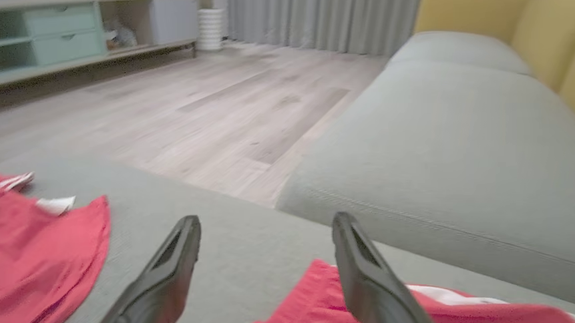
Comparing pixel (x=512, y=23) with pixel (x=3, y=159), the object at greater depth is pixel (x=512, y=23).
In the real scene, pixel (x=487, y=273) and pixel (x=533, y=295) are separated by 0.12 m, point to point.
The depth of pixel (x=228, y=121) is 1.68 m.
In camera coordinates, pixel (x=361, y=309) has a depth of 0.08 m.
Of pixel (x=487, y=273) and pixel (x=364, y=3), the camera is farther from pixel (x=364, y=3).
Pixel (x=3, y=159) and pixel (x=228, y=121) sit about 0.96 m from each other.
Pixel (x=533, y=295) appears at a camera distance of 0.30 m.
